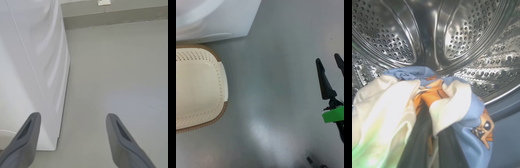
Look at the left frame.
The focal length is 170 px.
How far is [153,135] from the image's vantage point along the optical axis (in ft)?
1.349

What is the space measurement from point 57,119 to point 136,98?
245 millimetres

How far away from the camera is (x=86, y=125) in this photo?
1.477 feet

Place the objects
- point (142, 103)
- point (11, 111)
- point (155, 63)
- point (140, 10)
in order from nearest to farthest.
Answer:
point (11, 111) < point (142, 103) < point (155, 63) < point (140, 10)

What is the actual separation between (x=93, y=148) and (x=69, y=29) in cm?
66.6

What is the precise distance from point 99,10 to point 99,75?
418 millimetres

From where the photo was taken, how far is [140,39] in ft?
2.459

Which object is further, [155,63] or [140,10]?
[140,10]

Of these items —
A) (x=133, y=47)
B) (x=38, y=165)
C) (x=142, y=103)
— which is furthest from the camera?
(x=133, y=47)

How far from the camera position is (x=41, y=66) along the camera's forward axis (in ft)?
1.060

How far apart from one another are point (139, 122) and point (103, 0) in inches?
27.12

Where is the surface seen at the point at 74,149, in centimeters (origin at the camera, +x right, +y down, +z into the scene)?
(-2.3, 16.3, 40.2)

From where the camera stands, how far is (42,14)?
0.338 meters

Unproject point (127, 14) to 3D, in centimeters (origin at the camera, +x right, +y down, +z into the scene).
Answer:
(21.0, -33.9, 83.7)

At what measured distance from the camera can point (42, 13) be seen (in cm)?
34.3

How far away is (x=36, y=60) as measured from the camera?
0.981 ft

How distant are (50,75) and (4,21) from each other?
19.2 centimetres

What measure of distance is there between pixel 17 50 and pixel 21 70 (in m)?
0.031

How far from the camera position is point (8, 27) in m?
0.210

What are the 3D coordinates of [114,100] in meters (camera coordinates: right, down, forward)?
(0.093, 0.050, 0.510)

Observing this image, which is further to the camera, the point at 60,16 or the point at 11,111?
the point at 60,16

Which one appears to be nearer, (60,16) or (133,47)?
(60,16)

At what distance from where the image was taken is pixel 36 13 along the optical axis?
31.1 cm
